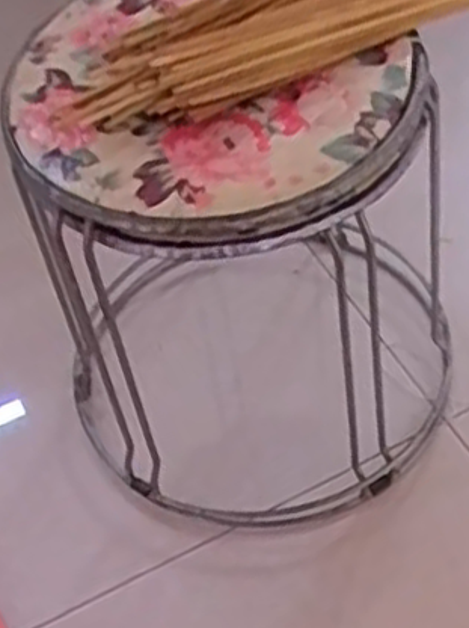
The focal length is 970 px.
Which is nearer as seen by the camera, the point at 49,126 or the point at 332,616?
the point at 49,126

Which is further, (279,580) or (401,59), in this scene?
(279,580)

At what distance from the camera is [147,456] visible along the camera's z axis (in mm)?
831

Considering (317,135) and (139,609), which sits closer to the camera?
(317,135)

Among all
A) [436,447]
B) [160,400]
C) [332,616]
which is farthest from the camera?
[160,400]

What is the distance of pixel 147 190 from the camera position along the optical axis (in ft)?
2.06

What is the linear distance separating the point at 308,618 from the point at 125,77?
443 millimetres

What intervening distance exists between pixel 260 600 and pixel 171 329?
1.228 feet

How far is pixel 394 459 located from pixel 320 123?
333mm

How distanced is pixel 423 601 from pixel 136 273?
45.8cm

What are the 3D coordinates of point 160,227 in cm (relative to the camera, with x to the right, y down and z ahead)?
(-4.5, -5.2, 60.9)

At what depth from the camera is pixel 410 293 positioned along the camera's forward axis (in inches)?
39.84

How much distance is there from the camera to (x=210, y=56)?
0.62m

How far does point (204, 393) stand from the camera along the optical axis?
1.05m

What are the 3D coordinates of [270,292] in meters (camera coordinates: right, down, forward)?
(0.039, -0.023, 1.045)

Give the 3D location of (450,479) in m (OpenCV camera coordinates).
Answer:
(0.192, 0.146, 0.839)

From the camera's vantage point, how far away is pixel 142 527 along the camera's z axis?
841 mm

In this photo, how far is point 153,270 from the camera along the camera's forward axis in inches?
40.90

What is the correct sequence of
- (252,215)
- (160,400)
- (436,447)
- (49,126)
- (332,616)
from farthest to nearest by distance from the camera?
(160,400) > (436,447) > (332,616) > (49,126) > (252,215)

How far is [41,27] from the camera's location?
2.497 feet

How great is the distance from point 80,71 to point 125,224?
5.39 inches

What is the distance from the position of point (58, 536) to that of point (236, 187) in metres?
0.39

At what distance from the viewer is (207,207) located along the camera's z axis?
24.14 inches
